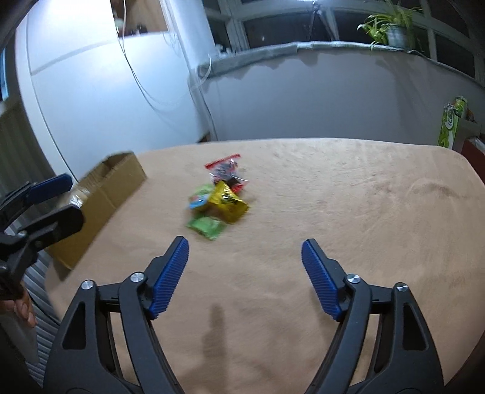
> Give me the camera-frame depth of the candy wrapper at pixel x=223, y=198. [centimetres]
around 21.0cm
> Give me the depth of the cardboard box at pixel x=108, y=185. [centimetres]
around 26.6cm
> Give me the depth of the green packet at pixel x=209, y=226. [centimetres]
around 20.7cm
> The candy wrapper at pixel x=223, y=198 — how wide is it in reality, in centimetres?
around 2.8cm
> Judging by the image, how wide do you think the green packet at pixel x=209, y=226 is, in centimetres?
around 2.4cm
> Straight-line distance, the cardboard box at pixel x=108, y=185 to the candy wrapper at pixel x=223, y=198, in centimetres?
around 22.2cm
